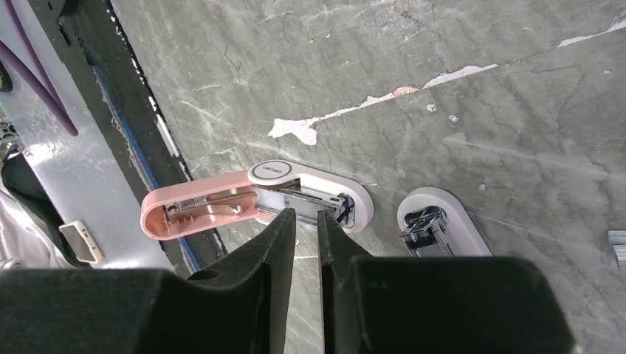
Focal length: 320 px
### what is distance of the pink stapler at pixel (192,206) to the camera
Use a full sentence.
The distance from the camera to the pink stapler is 16.0 cm.

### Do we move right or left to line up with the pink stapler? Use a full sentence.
The pink stapler lies to the gripper's left.

